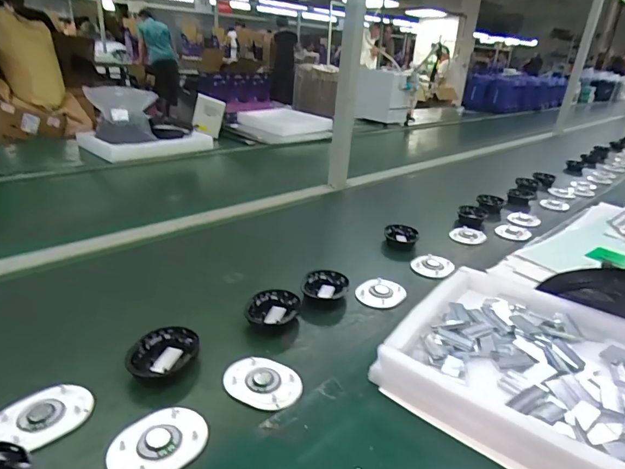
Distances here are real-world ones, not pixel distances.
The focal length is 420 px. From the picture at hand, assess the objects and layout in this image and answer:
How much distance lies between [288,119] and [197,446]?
60.78 inches

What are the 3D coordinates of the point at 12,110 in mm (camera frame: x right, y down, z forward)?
(-1542, -641, 2203)

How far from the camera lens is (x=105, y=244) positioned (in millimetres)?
768

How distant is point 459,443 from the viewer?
0.426 m

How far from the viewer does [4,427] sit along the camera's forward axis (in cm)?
40.7

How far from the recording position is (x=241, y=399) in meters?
0.466

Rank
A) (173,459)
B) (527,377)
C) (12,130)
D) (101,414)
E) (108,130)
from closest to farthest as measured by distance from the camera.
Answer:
1. (173,459)
2. (101,414)
3. (527,377)
4. (108,130)
5. (12,130)

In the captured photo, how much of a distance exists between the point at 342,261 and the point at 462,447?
2.052 ft

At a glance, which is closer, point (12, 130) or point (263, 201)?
point (263, 201)

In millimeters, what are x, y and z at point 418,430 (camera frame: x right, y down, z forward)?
(110, 204, 438)

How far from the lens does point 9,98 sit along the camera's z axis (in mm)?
2297

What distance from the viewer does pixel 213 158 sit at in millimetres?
1396

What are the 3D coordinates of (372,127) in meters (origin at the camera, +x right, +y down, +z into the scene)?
(0.297, -0.528, 2.089)

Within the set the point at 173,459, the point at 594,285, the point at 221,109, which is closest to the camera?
the point at 173,459

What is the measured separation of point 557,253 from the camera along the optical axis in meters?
0.827

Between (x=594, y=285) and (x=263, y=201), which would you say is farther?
(x=263, y=201)

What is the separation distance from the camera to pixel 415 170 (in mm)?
1455

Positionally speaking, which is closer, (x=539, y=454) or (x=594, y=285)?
(x=539, y=454)

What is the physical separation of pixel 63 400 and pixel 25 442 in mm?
54

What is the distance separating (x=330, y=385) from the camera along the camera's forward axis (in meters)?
0.480

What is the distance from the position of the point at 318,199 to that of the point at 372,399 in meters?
0.684

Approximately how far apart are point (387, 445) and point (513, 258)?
1.703ft

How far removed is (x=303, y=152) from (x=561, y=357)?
1.233 metres
